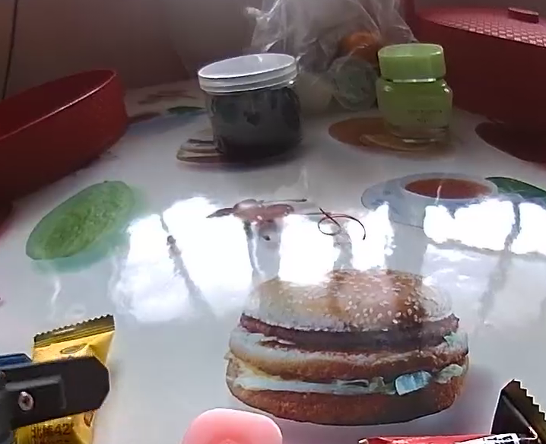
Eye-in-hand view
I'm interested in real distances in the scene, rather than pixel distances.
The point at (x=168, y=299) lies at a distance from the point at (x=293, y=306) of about 5.9 cm.
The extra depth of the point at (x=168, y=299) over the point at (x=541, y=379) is 6.3 cm.
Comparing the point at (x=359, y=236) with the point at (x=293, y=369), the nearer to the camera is the point at (x=293, y=369).
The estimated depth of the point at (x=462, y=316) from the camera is 17.7 cm.
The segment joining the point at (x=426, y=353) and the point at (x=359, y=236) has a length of 8.0 cm.
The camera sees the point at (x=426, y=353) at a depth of 16.3 cm.
